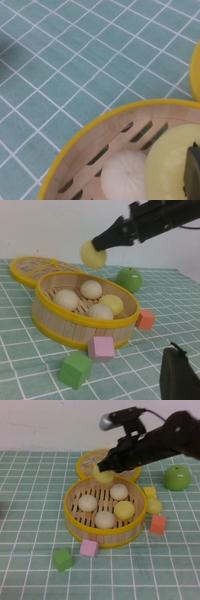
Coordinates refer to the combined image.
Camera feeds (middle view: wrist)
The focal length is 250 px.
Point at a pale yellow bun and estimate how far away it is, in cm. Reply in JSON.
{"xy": [93, 258], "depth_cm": 51.1}
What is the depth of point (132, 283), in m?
0.722
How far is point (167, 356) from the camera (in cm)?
10.8
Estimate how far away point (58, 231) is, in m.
0.775
